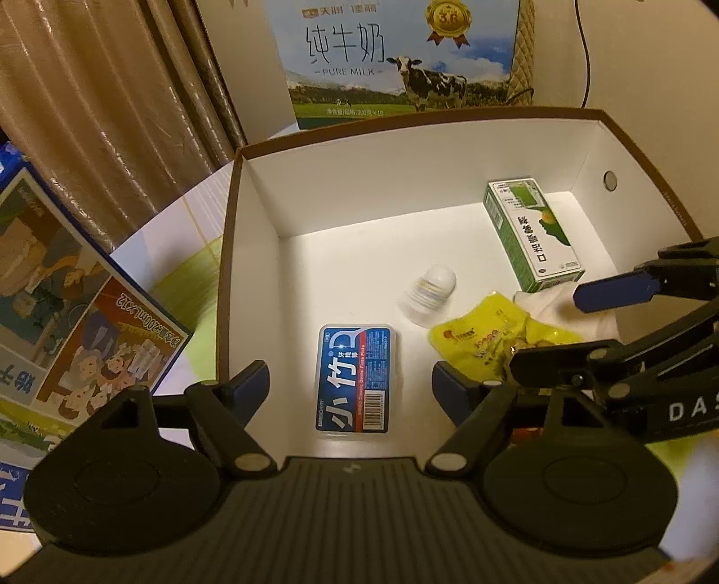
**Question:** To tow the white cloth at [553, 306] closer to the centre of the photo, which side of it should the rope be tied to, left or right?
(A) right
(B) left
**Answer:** (B) left

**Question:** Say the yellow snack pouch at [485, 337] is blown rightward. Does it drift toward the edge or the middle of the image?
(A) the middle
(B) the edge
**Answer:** (B) the edge

